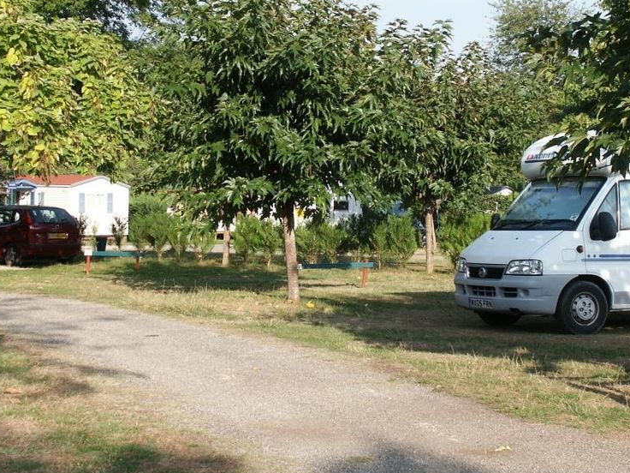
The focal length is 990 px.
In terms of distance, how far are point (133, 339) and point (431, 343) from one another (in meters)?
3.62

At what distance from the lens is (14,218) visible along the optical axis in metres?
27.4

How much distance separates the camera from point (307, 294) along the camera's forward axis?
19.2m

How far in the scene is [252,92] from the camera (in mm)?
16185

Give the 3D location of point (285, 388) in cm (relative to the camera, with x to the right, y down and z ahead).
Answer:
(-26, 134, 882)

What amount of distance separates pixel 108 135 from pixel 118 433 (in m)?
12.9

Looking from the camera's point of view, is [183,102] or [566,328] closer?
[566,328]

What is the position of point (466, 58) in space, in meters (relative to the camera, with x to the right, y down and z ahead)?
(3.68, -4.30, 23.96)

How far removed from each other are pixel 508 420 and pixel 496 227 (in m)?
7.16

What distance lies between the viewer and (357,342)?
11857mm

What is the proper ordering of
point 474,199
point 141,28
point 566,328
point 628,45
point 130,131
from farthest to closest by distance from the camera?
point 141,28 > point 474,199 > point 130,131 > point 566,328 > point 628,45

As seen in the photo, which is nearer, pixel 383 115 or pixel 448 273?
pixel 383 115

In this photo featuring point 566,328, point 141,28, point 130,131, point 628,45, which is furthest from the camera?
point 141,28

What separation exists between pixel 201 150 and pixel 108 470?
33.5 feet

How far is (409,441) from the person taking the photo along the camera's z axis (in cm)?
680

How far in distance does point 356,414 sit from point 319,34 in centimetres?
936

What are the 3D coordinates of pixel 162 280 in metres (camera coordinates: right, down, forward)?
(-3.41, 0.98, 22.33)

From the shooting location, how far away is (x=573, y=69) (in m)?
7.51

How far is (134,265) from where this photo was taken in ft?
91.3

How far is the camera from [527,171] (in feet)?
48.7

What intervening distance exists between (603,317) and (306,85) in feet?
19.0

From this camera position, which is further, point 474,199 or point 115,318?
point 474,199

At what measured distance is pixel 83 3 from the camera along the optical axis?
3825 centimetres
